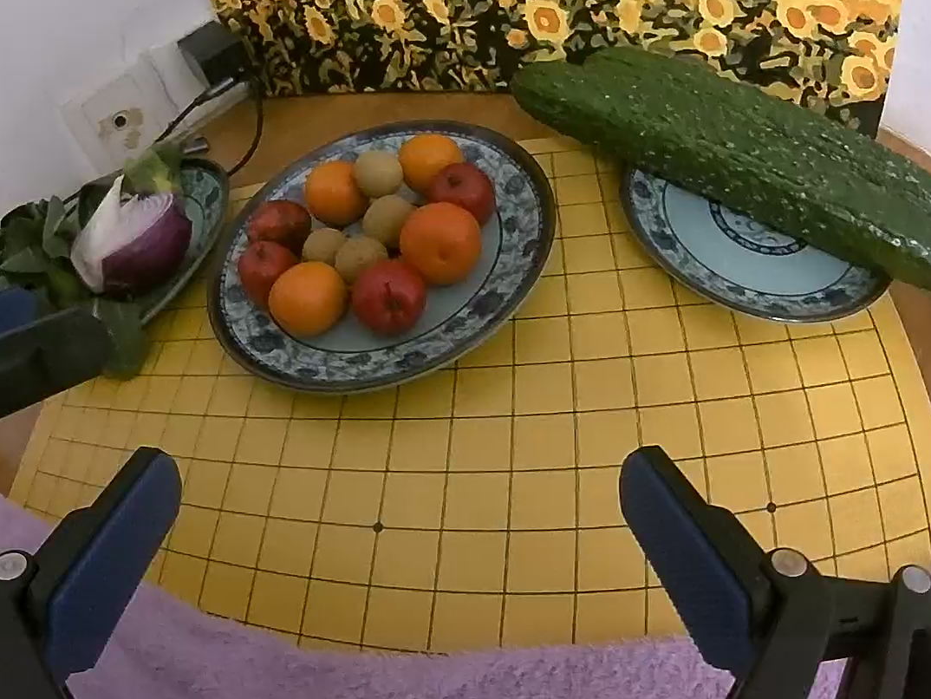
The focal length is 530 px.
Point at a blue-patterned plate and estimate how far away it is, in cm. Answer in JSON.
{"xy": [346, 358], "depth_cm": 22.9}
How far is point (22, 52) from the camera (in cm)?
32.6
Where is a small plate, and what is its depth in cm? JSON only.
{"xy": [759, 272], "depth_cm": 19.6}
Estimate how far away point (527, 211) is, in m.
0.247
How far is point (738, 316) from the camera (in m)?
0.192
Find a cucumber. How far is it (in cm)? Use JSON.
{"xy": [755, 115], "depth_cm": 19.1}
